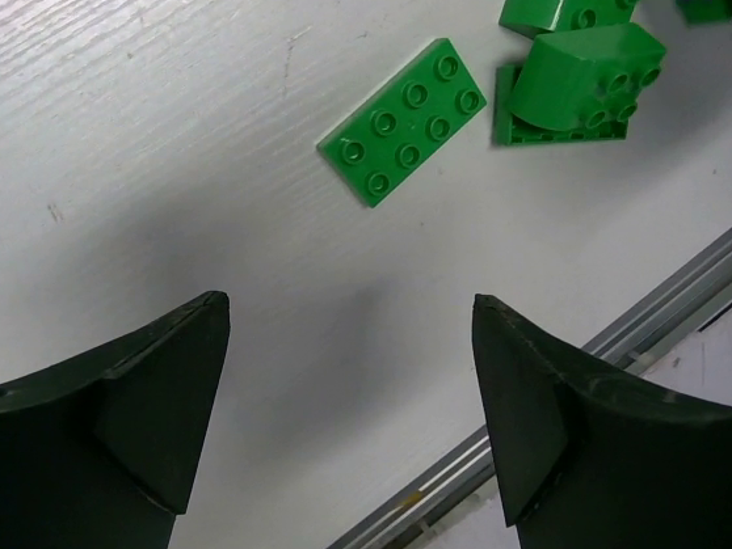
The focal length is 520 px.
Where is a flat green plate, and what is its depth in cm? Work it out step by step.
Position in the image: (404, 122)
Edge pixels: (343, 177), (466, 69)
Span in the image = sqrt((466 - 343)**2 + (177 - 69)**2) = 164 px
True span ~ 6.4 cm
Depth = focal length * true span / span in the image = 520 * 6.4 / 164 = 20.3 cm
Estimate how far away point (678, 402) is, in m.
0.072
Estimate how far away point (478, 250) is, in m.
0.235
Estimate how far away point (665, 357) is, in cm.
30.0
